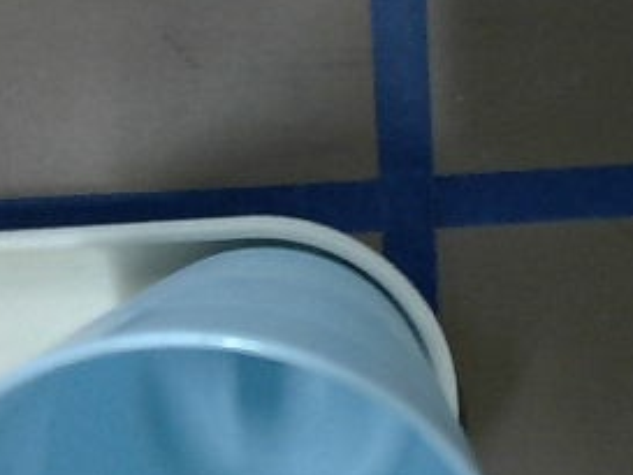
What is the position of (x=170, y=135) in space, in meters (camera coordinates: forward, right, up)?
(0.196, -0.026, 0.018)

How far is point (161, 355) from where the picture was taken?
0.202 meters

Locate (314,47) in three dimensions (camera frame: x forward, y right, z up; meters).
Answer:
(0.191, 0.000, 0.034)

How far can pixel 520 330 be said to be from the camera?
0.658 ft

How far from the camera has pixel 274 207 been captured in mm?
199

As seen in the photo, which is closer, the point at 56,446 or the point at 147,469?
the point at 56,446

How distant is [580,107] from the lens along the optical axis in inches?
7.48

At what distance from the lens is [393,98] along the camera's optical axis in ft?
0.630

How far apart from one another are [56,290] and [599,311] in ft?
0.330

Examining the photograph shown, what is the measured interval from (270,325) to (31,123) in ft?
0.261

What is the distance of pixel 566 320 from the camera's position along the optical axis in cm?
20.0

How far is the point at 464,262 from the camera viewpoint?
19.8 cm

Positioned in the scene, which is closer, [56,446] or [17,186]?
[56,446]

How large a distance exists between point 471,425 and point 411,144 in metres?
0.056

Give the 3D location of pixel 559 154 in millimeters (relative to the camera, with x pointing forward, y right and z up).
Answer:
(192, 44, 15)

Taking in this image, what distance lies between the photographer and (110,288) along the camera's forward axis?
7.96 inches

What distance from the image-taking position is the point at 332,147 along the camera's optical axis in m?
0.195

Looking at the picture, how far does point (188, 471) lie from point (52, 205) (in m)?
0.056

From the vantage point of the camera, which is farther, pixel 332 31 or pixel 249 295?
pixel 332 31
